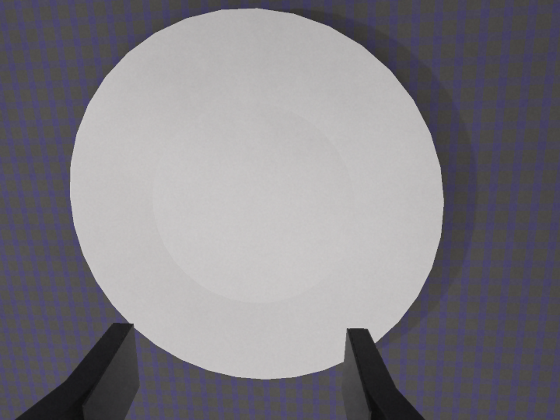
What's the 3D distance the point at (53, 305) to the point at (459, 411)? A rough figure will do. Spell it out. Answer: thirty-two centimetres
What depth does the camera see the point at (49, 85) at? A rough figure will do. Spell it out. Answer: twenty-eight centimetres
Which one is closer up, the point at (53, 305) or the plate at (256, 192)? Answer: the plate at (256, 192)
